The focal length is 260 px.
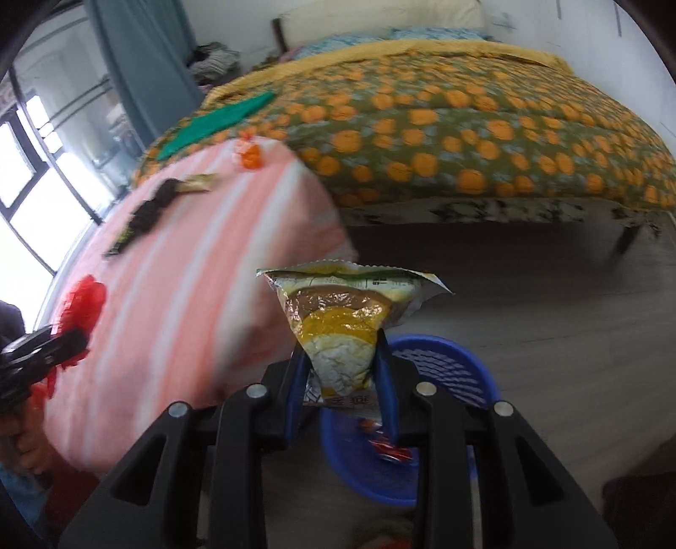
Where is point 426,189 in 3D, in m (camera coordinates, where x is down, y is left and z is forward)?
(-0.160, -0.156, 0.421)

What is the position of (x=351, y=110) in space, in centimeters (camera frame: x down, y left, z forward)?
(-32.7, -2.7, 42.6)

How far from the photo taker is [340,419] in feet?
1.21

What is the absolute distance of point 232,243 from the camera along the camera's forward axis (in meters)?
0.25

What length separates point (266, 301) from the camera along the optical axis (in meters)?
0.21

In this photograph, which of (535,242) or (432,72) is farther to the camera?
(535,242)

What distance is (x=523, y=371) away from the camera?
486 mm

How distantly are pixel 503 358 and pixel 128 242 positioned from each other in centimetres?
83.3

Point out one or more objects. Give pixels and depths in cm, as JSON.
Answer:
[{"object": "blue basket", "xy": [444, 367], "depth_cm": 40.4}, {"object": "orange-patterned cover", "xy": [464, 126], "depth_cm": 36.9}]

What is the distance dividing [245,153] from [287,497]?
0.73 meters

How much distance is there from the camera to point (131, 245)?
1.104ft

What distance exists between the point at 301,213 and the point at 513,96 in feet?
1.74

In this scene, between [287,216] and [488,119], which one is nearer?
[287,216]

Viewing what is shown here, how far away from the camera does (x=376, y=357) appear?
9.8cm

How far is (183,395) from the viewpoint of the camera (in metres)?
0.17

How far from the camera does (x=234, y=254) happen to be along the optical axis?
24.0 cm

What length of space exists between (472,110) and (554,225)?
616 millimetres

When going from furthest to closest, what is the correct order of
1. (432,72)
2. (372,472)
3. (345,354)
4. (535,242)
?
(535,242)
(432,72)
(372,472)
(345,354)
